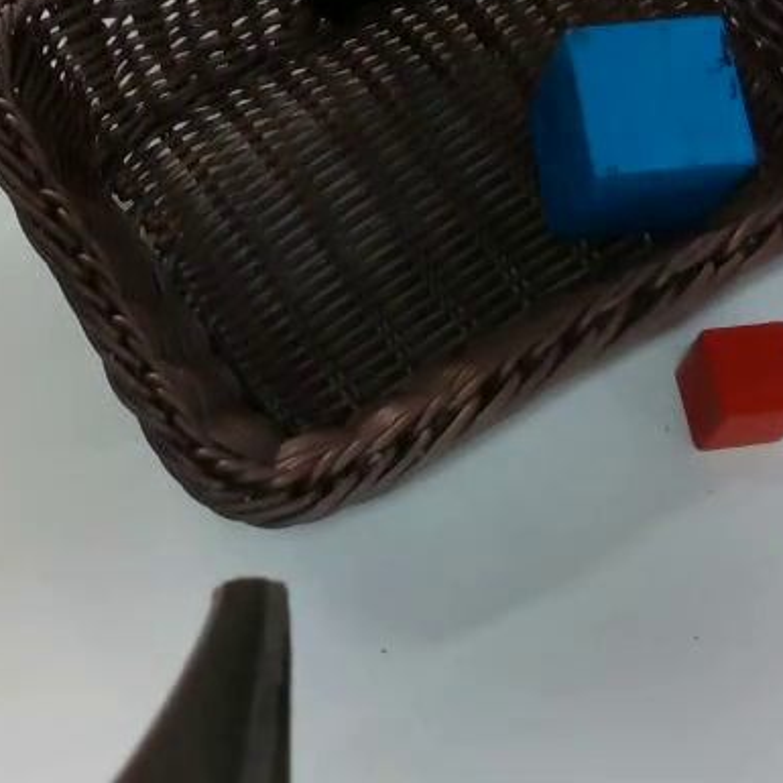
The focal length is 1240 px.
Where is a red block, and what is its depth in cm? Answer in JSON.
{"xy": [743, 377], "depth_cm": 37.5}
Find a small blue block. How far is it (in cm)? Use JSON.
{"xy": [643, 141], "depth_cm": 37.1}
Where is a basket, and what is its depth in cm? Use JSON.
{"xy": [277, 204], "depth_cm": 42.6}
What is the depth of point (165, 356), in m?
0.346
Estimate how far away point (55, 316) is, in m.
0.418
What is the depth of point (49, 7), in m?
0.394
